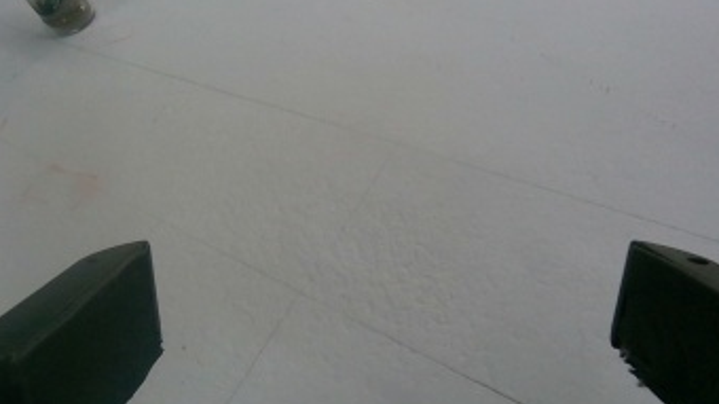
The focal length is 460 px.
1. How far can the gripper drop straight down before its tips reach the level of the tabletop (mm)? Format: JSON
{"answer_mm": 83}
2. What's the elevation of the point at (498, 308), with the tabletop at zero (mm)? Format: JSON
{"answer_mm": 0}
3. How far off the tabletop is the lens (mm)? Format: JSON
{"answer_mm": 182}
